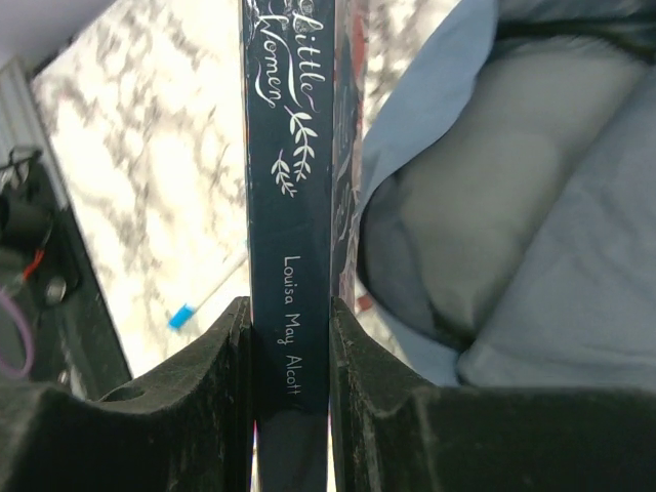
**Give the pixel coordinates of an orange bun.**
Not in this picture.

**Estimate depth: pixel x=381, y=275. A rough figure will do. Don't use digits.**
Thirty-three centimetres.

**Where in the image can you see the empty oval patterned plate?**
Empty oval patterned plate not found.

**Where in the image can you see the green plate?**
Not in view.

**Range to pixel x=247, y=345? A rough figure will do. Don't use digits.**
Eleven centimetres.

